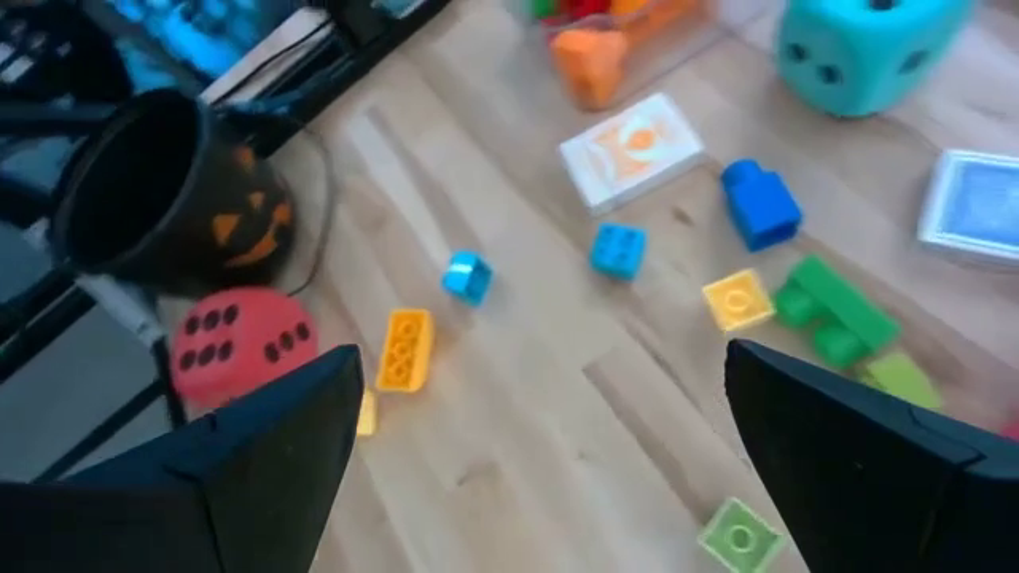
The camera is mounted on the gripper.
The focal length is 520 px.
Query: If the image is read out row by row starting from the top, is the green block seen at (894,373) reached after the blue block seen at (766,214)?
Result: yes
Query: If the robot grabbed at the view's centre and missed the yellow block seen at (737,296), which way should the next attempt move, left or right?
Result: right
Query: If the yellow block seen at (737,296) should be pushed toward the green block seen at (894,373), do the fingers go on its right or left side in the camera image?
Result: left
